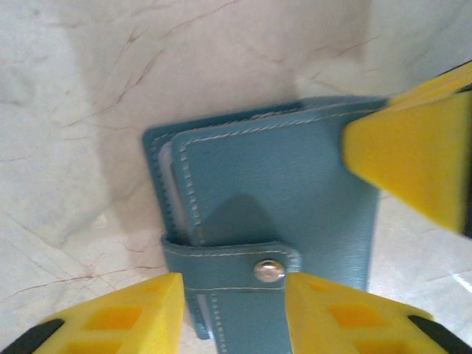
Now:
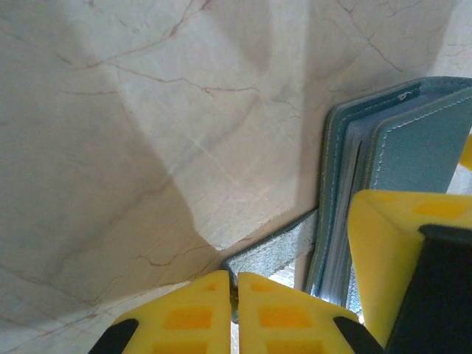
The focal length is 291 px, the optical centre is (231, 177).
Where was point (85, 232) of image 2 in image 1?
[78, 220]
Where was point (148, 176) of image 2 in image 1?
[116, 188]
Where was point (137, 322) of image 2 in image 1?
on the gripper
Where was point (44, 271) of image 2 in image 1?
[56, 240]
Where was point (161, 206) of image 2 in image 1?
[128, 208]
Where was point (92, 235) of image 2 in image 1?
[83, 222]
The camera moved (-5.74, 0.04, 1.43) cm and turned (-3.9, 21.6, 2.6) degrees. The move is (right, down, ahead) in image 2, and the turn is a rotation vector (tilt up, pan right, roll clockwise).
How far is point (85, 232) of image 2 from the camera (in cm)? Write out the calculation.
In image 1: (78, 220)
Lens distortion: small
Corrected for the turn = (78, 220) rotated by (3.9, -21.6, -2.6) degrees = (-102, 224)
Parallax in x = -102 − 85 = -187 px
Pixels from centre = -102 − 231 = -333 px
Depth = (focal length × move right − pixels from centre × move ahead) ÷ parallax = (291 × (-5.74) − (-333) × 1.43) ÷ (-187) = (-1670.34 − (-476.19)) ÷ (-187) = -1194.15 ÷ (-187) = 6.4 cm
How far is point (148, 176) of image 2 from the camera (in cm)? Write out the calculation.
In image 1: (116, 188)
Lens distortion: small
Corrected for the turn = (116, 188) rotated by (3.9, -21.6, -2.6) degrees = (-41, 178)
Parallax in x = -41 − 148 = -189 px
Pixels from centre = -41 − 231 = -272 px
Depth = (focal length × move right − pixels from centre × move ahead) ÷ parallax = (291 × (-5.74) − (-272) × 1.43) ÷ (-189) = (-1670.34 − (-388.96)) ÷ (-189) = -1281.38 ÷ (-189) = 6.8 cm
